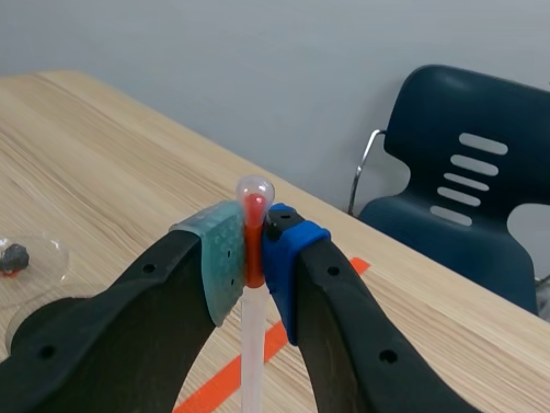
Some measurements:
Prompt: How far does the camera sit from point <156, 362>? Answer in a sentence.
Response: Its depth is about 82 mm.

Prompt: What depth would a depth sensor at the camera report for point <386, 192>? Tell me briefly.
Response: Somewhere near 1150 mm.

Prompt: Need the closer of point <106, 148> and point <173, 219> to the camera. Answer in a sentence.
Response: That's point <173, 219>.

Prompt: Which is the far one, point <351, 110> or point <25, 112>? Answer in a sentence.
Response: Point <351, 110>, it's more distant.

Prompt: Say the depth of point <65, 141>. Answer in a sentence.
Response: It's 584 mm away.

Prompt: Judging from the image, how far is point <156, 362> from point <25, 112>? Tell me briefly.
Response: Looks like 674 mm.

